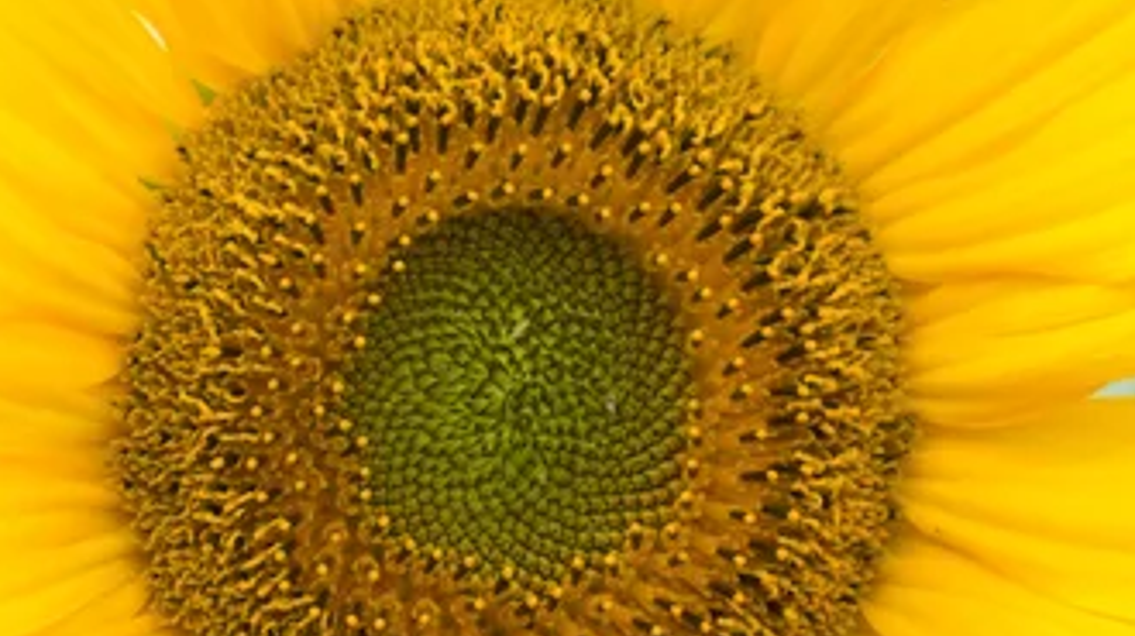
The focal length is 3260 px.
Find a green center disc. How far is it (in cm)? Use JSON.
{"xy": [521, 393], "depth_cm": 42.4}
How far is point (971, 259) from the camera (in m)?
0.407
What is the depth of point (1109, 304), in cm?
39.1
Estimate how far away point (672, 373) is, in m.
0.426
